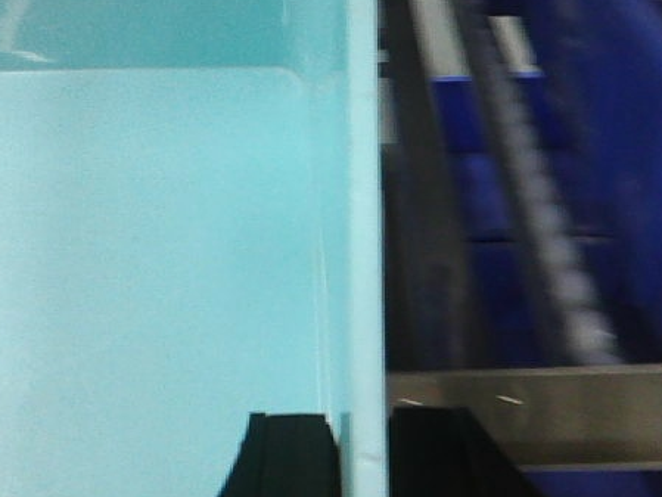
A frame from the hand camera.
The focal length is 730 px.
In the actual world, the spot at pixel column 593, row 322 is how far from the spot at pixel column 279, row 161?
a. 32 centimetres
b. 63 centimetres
a
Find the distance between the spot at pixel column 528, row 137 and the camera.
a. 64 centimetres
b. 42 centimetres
a
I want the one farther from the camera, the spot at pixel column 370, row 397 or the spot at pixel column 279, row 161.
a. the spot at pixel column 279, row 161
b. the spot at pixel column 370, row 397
a
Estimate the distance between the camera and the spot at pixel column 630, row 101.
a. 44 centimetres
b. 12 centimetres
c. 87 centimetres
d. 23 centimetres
a
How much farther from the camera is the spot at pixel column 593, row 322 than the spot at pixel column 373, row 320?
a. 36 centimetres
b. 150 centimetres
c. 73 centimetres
a
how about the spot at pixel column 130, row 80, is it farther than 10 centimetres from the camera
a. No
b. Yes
b
